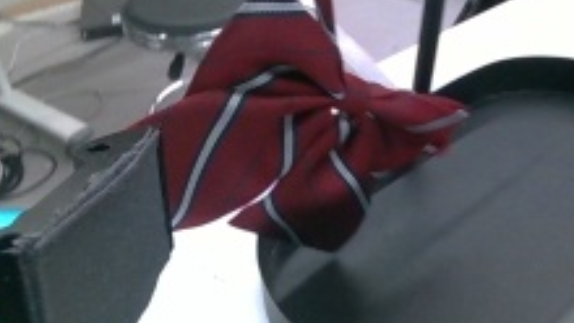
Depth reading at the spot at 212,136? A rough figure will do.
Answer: 211 millimetres.
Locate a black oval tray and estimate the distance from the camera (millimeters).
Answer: 525,272, 282 millimetres
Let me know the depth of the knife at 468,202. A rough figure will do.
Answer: I can't find the knife in this picture.
